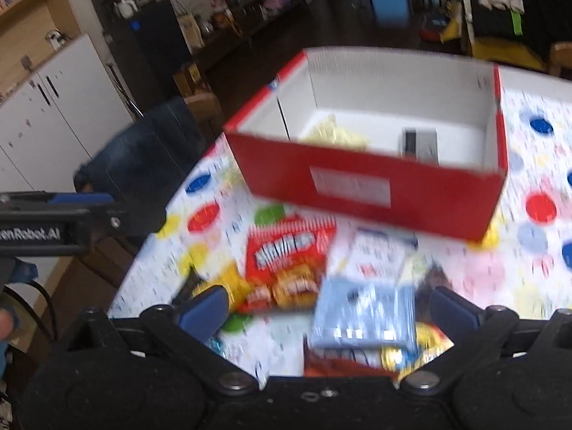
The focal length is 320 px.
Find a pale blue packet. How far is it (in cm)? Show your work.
Position in the image: (362, 316)
Edge pixels: (315, 312), (414, 313)
Apparent span = √((414 − 315)² + (313 − 312)²) = 99 px
True span ≈ 8.3 cm
Distance from the camera = focal length × true span ÷ apparent span = 320 × 8.3 ÷ 99 = 26.8 cm
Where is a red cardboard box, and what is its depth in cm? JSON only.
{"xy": [378, 93], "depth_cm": 44.5}
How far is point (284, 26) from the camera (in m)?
3.13
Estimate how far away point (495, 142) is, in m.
0.27
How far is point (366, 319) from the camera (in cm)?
25.0
